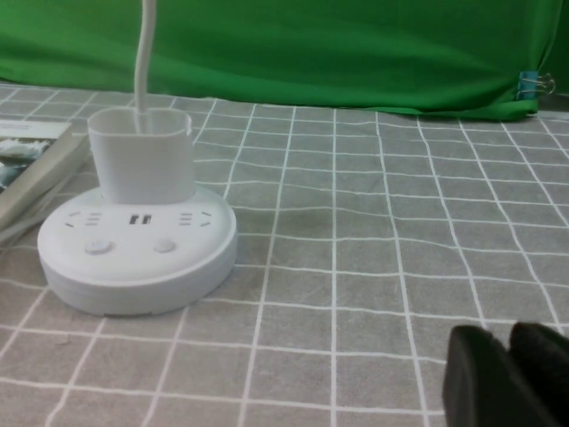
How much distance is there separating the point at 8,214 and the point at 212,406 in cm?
22.1

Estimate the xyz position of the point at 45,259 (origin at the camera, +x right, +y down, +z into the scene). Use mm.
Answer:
(-151, 29, 347)

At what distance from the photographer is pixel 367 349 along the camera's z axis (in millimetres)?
319

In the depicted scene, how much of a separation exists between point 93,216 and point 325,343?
0.612ft

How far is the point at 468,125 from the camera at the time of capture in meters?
0.61

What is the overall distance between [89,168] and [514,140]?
0.43m

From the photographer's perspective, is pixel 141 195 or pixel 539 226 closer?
pixel 141 195

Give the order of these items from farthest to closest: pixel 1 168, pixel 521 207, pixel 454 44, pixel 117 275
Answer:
pixel 454 44 → pixel 521 207 → pixel 1 168 → pixel 117 275

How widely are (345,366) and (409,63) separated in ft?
1.37

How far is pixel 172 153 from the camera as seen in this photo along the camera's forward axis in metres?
0.38

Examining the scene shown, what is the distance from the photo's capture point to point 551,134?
0.59m

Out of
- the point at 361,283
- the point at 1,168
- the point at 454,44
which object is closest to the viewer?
the point at 361,283

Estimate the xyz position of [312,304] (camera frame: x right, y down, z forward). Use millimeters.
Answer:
(19, 60, 352)

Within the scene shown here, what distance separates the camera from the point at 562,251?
406 mm

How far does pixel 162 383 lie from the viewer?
0.30 meters

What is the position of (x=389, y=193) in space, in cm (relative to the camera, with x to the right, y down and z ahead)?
(9.3, -1.8, 47.6)

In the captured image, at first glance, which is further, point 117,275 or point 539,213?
point 539,213

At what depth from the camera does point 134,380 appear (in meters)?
0.30

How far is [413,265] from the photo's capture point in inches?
15.29

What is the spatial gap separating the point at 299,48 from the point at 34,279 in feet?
1.29

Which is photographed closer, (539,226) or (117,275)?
(117,275)

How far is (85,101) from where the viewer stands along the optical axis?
0.64 m

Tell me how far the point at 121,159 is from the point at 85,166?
141 mm
